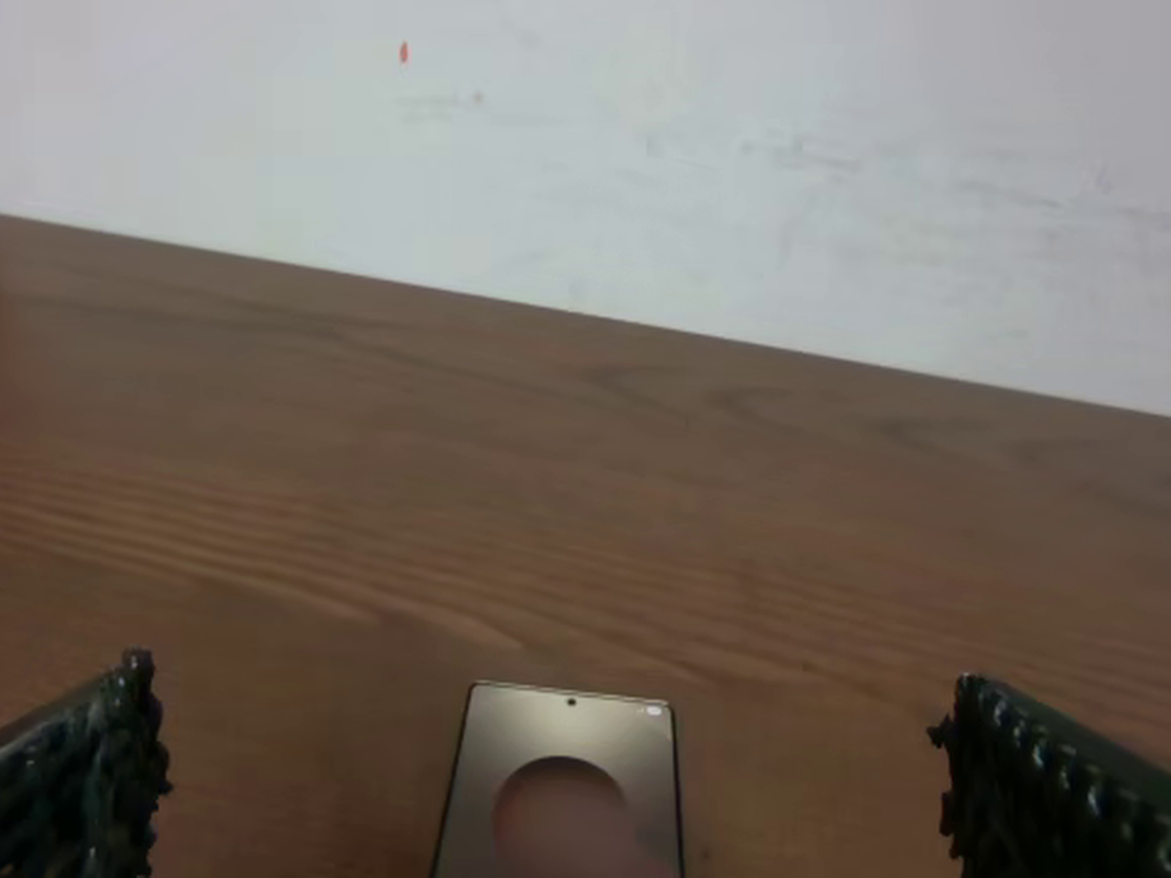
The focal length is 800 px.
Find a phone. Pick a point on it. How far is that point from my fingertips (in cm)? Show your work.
Where the fingertips would meet: pixel (567, 719), depth ≈ 9.5 cm
Phone: pixel (564, 793), depth ≈ 26.3 cm
Forward = object depth - fingertip depth = 26.3 - 9.5 = 16.8 cm
Right of the fingertips ≈ -0.3 cm
Down from the fingertips ≈ 8.4 cm
Total distance = sqrt(forward^2 + right^2 + down^2) = sqrt(16.8^2 + (-0.3)^2 + 8.4^2) = 18.8 cm
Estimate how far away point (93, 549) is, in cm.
33.4
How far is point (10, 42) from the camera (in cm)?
56.2
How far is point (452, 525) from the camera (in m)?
0.380
